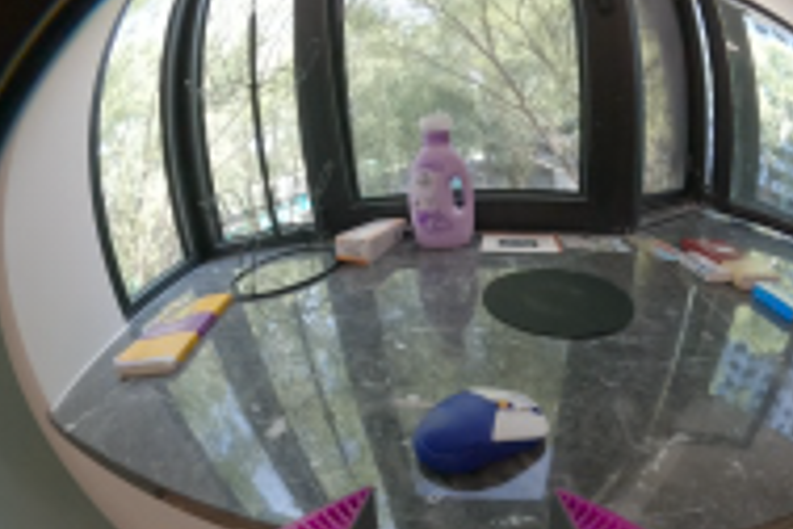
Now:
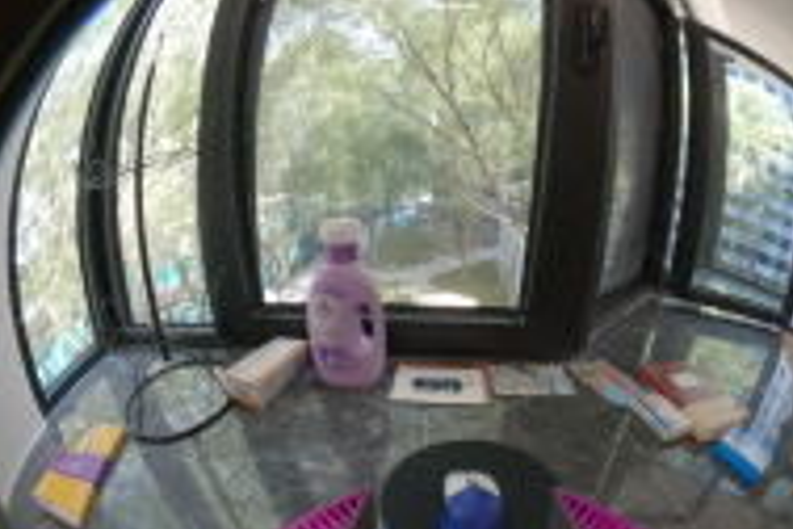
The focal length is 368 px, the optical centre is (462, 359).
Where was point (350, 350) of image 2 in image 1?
[446, 214]
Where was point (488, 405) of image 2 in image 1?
[562, 253]
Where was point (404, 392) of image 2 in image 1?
[491, 247]
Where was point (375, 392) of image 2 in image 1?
[467, 249]
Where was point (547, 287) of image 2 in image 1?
[601, 170]
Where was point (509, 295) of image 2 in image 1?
[571, 182]
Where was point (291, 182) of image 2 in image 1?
[383, 100]
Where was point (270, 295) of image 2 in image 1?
[366, 193]
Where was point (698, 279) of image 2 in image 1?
[736, 195]
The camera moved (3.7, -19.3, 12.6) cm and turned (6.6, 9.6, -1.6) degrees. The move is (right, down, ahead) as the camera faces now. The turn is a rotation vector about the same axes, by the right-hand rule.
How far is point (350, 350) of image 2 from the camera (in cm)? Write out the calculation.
In image 1: (446, 214)
Lens distortion: too large to triangulate
Depth by eye ≈ 56.8 cm
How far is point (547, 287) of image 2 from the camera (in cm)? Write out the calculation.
In image 1: (601, 170)
Lens distortion: too large to triangulate
Depth by eye ≈ 64.1 cm
